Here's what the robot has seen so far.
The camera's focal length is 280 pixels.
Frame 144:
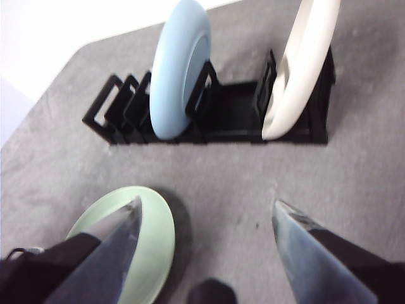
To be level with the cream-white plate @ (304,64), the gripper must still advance 13.7 cm.
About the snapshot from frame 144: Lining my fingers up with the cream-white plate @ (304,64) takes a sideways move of 8.2 cm right.
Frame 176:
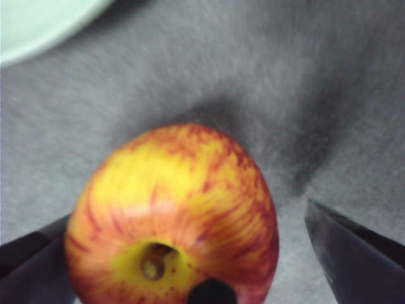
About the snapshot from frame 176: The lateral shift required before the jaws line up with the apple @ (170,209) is 0.9 cm left.
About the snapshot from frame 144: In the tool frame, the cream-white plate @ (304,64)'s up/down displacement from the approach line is 5.3 cm up.
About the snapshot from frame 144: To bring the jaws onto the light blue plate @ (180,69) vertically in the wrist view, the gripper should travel 4.1 cm up.
